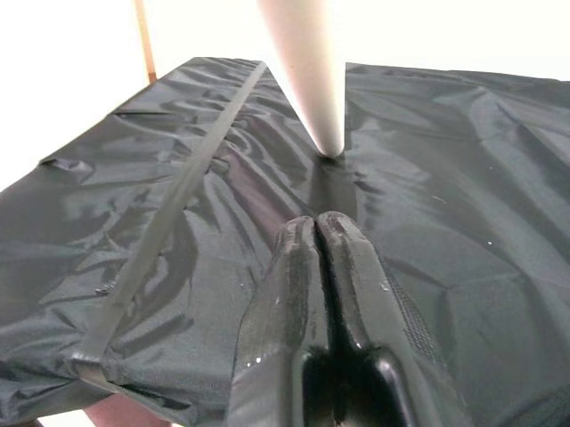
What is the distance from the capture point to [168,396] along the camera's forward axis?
0.14 metres

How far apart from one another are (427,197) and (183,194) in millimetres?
141

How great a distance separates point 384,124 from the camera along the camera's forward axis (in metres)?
0.27

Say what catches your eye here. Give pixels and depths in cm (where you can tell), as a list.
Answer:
- black cloth (134, 197): 22.0 cm
- white leg (308, 72)

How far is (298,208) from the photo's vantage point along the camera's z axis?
203 mm

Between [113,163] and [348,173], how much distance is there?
0.523 ft

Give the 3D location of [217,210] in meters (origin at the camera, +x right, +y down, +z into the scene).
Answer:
(-0.040, -0.002, 0.208)

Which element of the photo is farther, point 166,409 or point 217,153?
point 217,153

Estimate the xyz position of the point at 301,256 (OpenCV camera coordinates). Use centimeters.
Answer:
(0.3, 0.9, 7.1)

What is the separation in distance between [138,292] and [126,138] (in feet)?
0.50

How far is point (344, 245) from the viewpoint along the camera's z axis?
0.07 m

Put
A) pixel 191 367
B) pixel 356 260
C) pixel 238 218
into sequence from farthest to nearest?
pixel 238 218, pixel 191 367, pixel 356 260

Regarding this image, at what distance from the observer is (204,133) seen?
278mm

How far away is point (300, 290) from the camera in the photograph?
6.3cm

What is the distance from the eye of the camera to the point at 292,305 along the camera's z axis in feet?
0.20

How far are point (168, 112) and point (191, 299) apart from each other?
0.661 feet

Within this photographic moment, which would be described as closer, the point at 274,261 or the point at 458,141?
the point at 274,261

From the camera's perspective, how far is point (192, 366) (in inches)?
5.65
